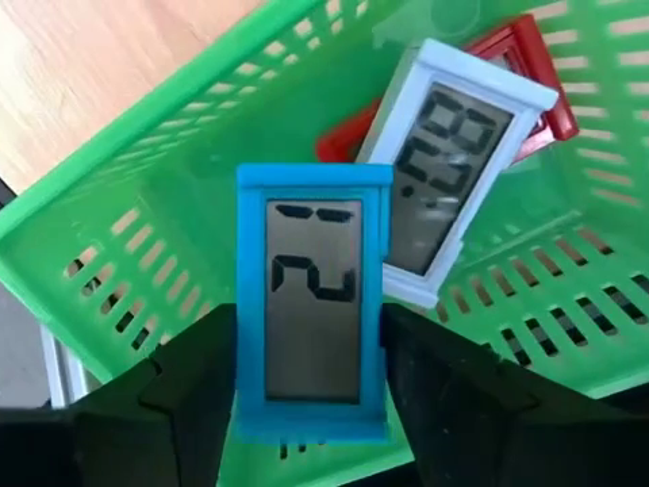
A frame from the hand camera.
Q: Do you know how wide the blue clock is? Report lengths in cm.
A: Roughly 3.3cm.
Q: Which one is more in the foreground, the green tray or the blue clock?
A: The blue clock.
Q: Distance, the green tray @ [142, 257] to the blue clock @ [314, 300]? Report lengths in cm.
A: Roughly 7.1cm.
